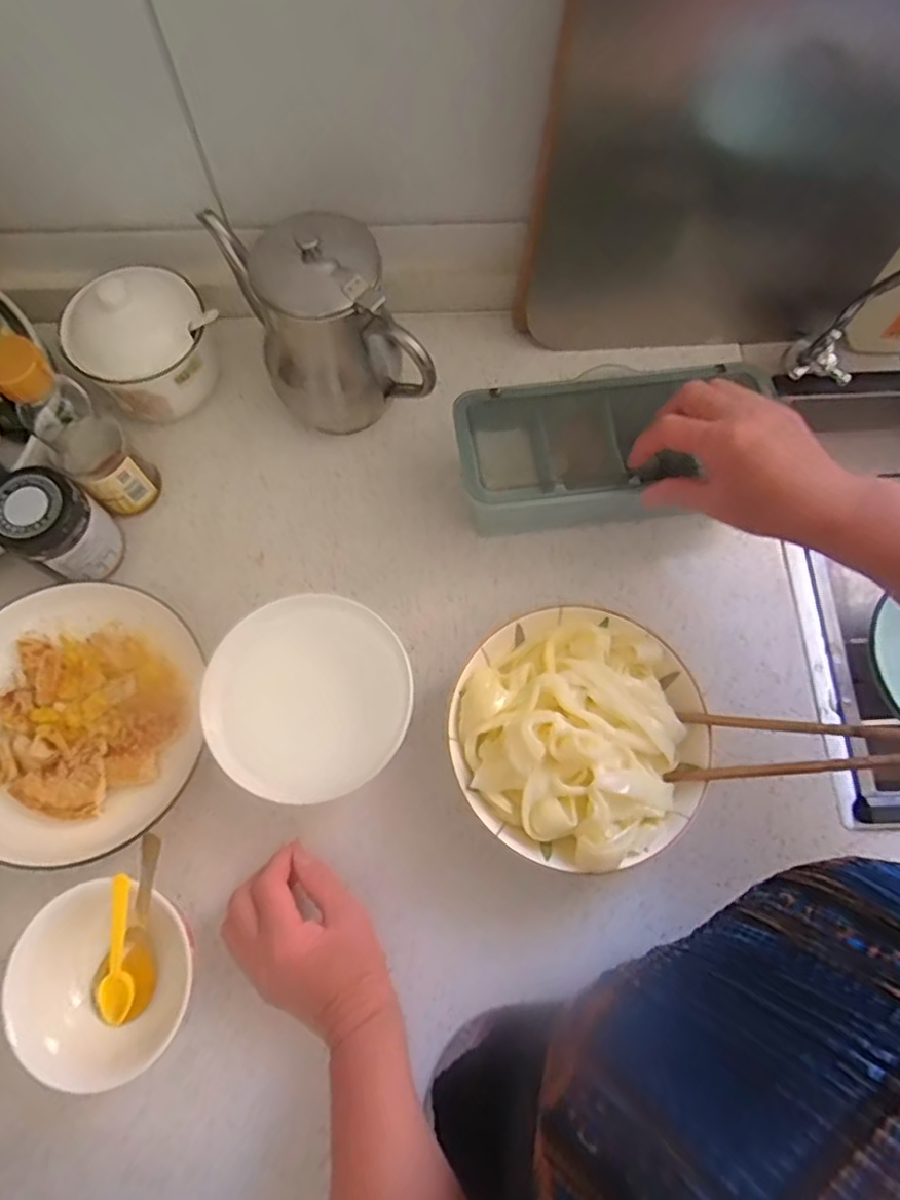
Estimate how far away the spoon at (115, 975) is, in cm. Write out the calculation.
Edges: (129, 878), (106, 1025)
Actual size across the view ~ 9.7 cm
Size in the image = sqrt((129 - 106)**2 + (1025 - 878)**2) = 149 px
Focal length ~ 650 px
Depth = focal length * actual size / size in the image = 650 * 9.7 / 149 = 42.3 cm
